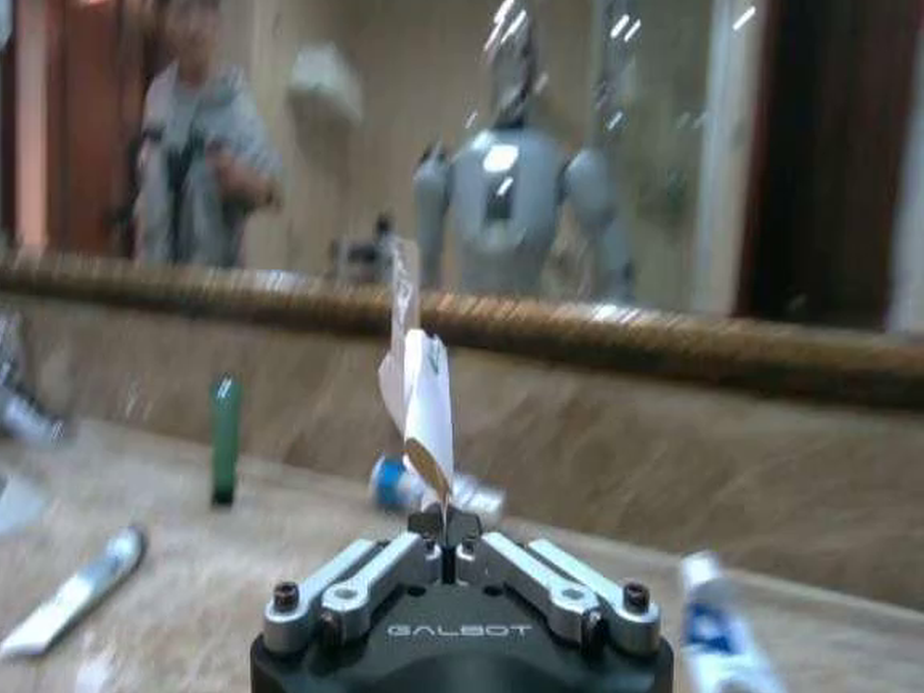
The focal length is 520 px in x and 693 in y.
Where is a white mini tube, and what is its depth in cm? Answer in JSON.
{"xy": [71, 591], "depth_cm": 35.5}
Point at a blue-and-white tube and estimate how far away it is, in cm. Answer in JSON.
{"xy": [392, 483], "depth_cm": 54.7}
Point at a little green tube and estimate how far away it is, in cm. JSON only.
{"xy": [225, 440], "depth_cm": 52.3}
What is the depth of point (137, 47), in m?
2.21
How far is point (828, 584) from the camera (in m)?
0.46
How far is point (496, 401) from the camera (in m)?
0.55
